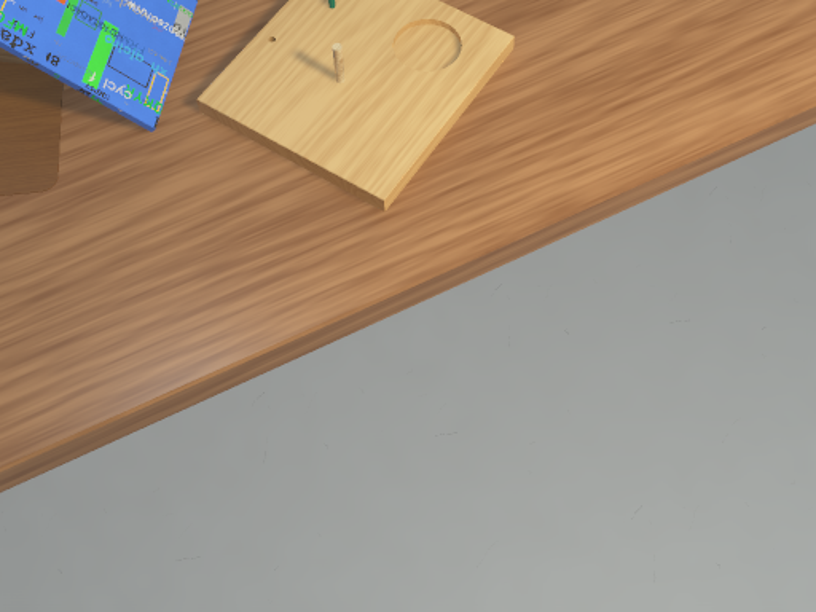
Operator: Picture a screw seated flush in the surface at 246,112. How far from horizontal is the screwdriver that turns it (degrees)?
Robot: Roughly 90°.
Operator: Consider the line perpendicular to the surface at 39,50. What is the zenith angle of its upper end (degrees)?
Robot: Roughly 41°.
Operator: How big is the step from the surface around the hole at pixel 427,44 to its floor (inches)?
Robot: Roughly 0.2 inches.
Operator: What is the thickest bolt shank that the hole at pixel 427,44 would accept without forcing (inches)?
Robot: Roughly 1.9 inches.
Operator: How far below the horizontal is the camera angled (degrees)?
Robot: Roughly 61°.
